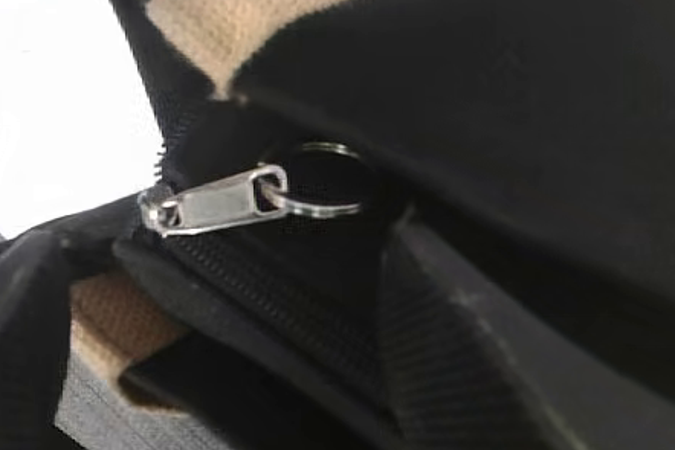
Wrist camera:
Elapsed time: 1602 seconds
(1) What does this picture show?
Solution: It shows a close-up of a silver zipper pull with a metal ring through it, on black fabric with tan patches.
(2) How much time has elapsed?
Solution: 1602 seconds
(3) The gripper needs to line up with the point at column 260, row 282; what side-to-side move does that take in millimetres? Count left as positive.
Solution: -7
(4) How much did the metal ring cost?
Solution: Can't tell from the photo.
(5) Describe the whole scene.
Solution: Folds of dark fabric fill most of the view, with a silver zipper pull and a thin metal ring near the middle. Patches of tan material show at the top and lower left. The upper left corner is bright white, and there is some grey material at the bottom left.
